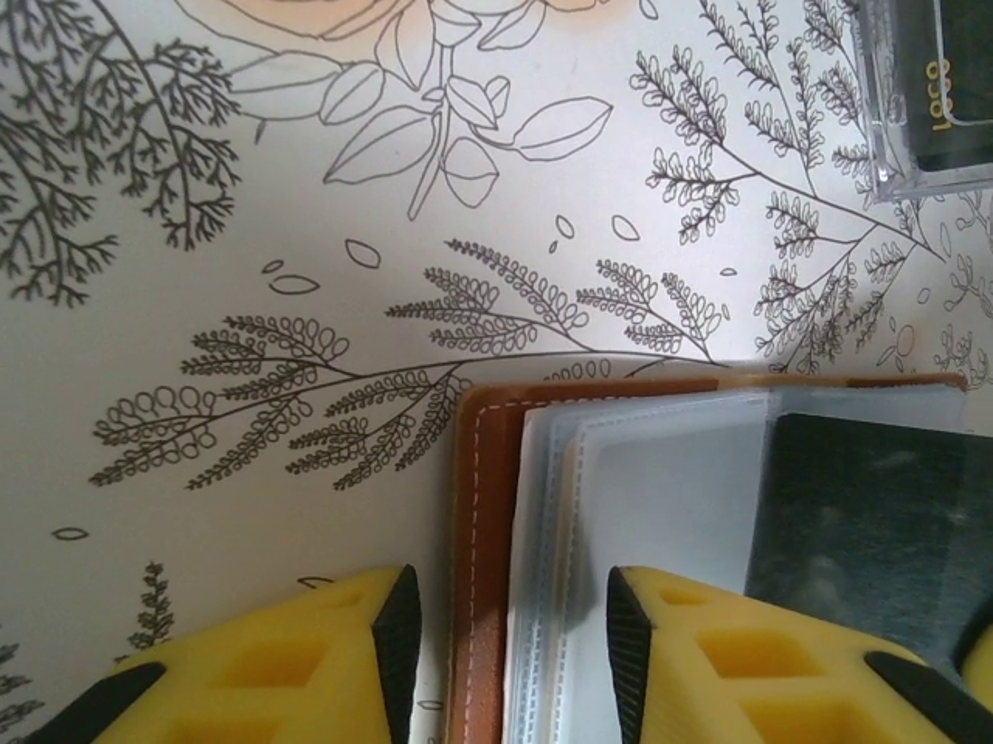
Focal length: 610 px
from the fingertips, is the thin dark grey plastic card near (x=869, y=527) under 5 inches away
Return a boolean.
true
